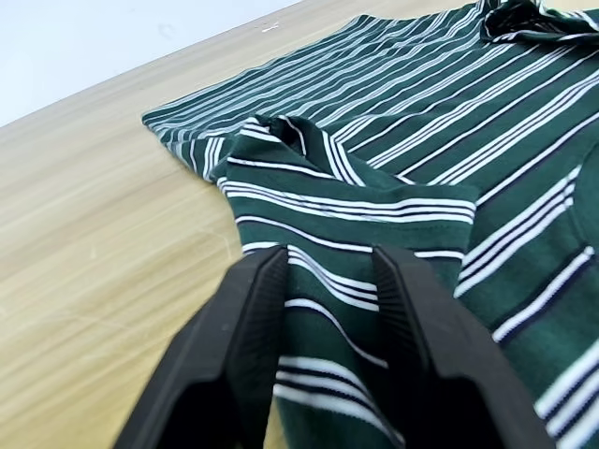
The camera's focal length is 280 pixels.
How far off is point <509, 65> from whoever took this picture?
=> 21.7 cm
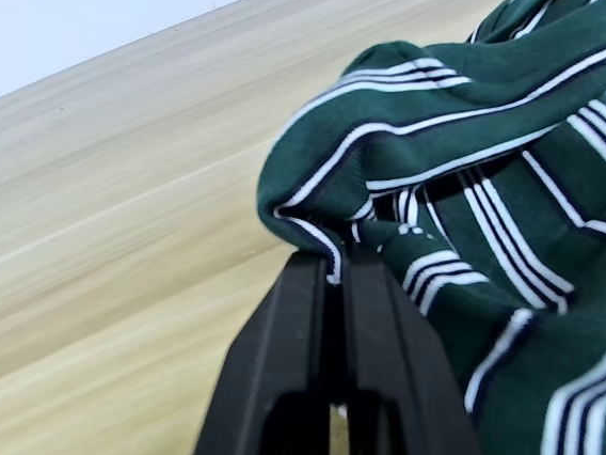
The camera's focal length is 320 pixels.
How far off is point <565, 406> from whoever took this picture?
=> 6.3 cm
